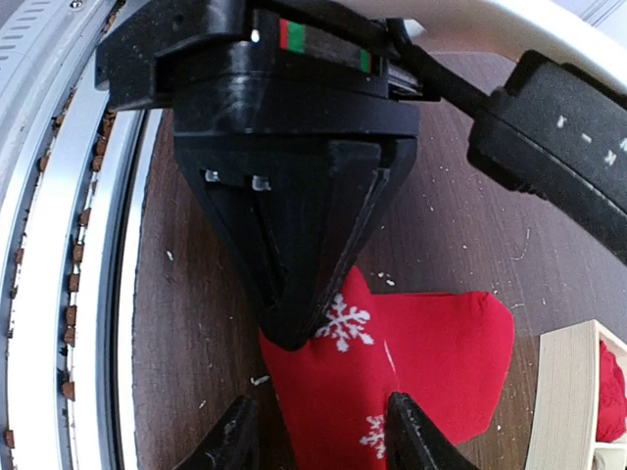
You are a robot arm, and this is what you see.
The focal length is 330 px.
Is the part of the red fabric at (x=438, y=348) lost if only the left half of the frame is kept?
yes
In a left-to-right mirrored copy of this picture, which half holds the white strip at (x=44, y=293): right or left?
right
